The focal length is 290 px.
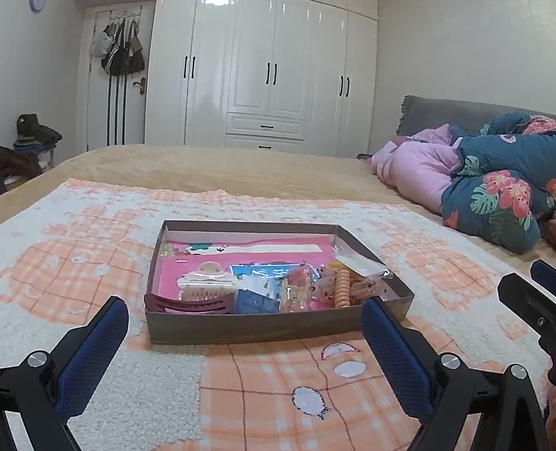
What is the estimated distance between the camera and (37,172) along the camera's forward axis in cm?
121.2

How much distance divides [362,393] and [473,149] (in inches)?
33.88

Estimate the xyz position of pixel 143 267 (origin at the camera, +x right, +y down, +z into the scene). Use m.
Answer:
(-0.176, 0.056, 0.346)

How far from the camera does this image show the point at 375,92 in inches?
109.74

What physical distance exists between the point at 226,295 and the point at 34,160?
5.742ft

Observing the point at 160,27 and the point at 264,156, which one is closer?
the point at 264,156

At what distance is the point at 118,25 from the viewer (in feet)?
7.403

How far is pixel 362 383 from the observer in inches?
8.77

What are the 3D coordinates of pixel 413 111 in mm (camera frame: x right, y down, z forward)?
(1123, -904, 2002)

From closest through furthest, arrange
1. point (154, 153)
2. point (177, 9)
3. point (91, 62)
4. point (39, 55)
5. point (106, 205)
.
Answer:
1. point (106, 205)
2. point (154, 153)
3. point (39, 55)
4. point (177, 9)
5. point (91, 62)

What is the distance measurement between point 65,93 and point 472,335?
3.448 m

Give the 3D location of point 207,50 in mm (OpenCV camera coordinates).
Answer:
(-616, -1651, 2273)

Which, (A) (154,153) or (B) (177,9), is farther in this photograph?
(B) (177,9)

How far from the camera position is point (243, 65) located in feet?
7.922

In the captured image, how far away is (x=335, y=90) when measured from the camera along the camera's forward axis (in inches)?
106.49

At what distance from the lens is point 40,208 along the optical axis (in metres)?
0.442

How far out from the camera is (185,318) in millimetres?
231

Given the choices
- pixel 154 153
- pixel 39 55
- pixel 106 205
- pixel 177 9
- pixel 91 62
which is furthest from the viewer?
pixel 91 62

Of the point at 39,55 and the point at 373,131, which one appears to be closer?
the point at 39,55

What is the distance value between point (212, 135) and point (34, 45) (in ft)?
6.428

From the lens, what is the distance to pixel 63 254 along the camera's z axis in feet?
1.074

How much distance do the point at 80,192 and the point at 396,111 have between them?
9.020 ft

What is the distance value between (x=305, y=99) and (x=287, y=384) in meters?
2.840
